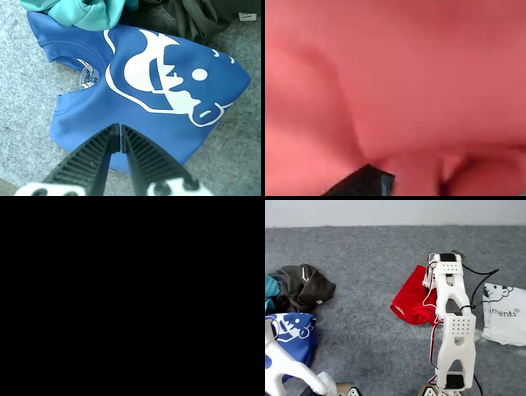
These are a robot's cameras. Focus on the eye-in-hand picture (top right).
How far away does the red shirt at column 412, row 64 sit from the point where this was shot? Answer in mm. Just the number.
103
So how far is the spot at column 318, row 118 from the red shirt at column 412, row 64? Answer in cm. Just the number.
3.8
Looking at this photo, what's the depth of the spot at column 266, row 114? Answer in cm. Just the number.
12.3
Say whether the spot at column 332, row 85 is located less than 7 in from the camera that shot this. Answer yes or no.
yes
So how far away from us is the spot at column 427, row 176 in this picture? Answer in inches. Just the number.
4.5
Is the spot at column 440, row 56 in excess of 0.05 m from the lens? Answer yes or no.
yes
